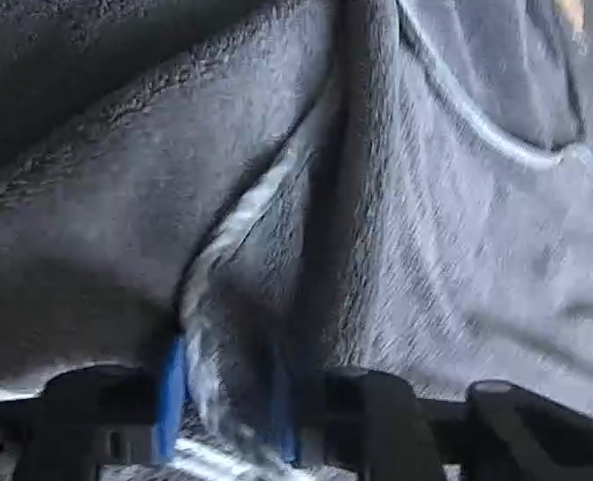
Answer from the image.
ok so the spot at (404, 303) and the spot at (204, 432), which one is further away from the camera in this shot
the spot at (404, 303)
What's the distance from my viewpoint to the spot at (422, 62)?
284 millimetres
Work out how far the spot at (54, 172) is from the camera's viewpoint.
140 millimetres
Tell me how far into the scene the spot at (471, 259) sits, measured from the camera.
308 millimetres
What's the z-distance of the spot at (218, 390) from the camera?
161 millimetres
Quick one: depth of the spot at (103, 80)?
162 millimetres
